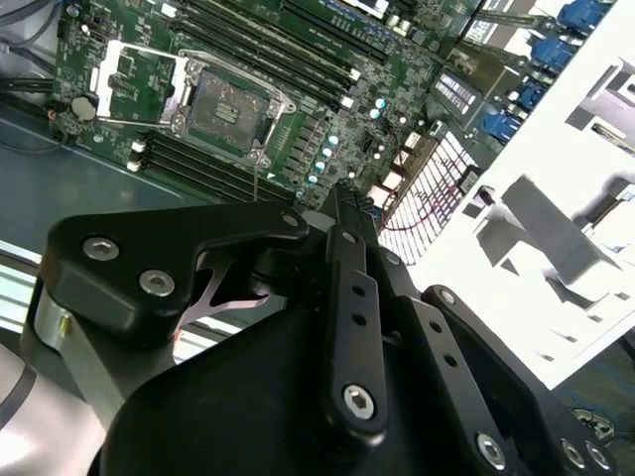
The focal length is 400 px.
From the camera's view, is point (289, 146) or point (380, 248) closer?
point (380, 248)

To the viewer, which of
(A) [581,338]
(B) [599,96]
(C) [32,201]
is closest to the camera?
(C) [32,201]

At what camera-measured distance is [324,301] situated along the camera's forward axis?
0.09 metres

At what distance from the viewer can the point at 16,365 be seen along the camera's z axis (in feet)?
1.29

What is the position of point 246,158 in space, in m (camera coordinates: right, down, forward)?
(-0.063, -0.071, 0.357)

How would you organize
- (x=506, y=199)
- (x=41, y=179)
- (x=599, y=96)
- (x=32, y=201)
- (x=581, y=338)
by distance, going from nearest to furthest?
(x=32, y=201), (x=41, y=179), (x=599, y=96), (x=506, y=199), (x=581, y=338)

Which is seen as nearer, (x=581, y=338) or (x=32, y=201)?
(x=32, y=201)

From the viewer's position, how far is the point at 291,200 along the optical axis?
37.7 centimetres

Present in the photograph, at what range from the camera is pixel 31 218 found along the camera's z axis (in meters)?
0.28

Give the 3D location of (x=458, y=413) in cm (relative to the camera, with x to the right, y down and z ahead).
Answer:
(2.5, 3.1, 6.9)

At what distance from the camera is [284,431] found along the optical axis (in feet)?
0.20

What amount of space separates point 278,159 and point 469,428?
1.035 feet

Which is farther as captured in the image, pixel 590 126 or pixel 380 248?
pixel 590 126

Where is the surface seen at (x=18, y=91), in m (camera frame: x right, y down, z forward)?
(-0.270, -0.131, 0.353)

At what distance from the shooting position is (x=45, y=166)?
0.32 metres

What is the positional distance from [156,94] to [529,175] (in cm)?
34.7

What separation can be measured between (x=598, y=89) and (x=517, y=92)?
13.3cm

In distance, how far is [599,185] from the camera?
374 mm

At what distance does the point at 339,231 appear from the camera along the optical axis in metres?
0.12

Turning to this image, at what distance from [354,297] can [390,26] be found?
22.1 cm

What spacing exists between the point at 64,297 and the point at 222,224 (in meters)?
0.04

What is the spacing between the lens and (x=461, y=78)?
26.3 centimetres
